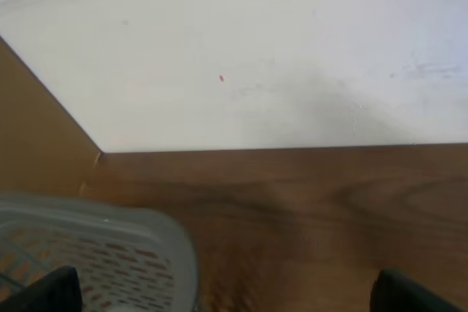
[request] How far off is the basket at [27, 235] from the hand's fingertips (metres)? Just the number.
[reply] 0.372
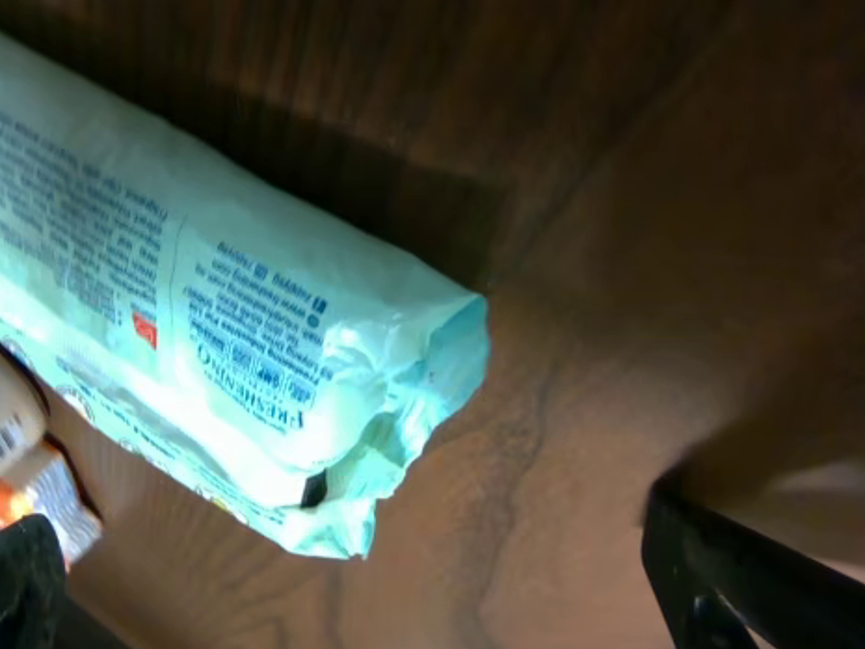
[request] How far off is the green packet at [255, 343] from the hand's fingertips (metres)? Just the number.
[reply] 0.038
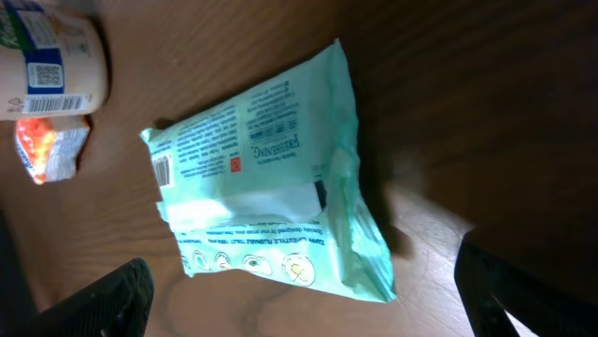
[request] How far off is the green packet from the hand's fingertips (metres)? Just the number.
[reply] 0.026
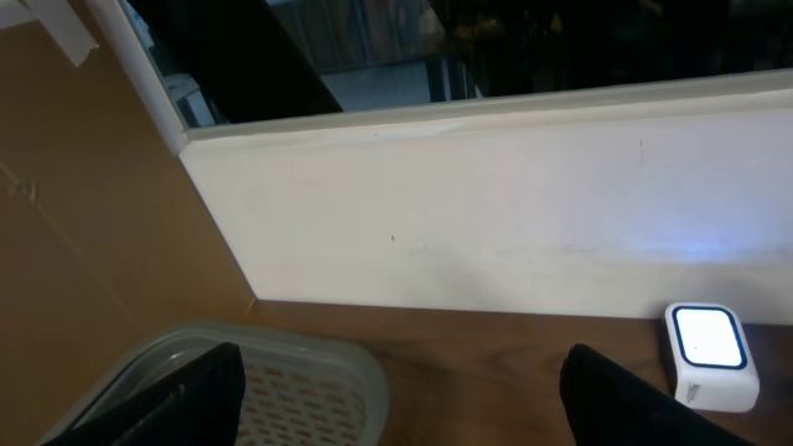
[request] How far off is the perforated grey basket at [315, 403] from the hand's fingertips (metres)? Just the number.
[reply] 0.378
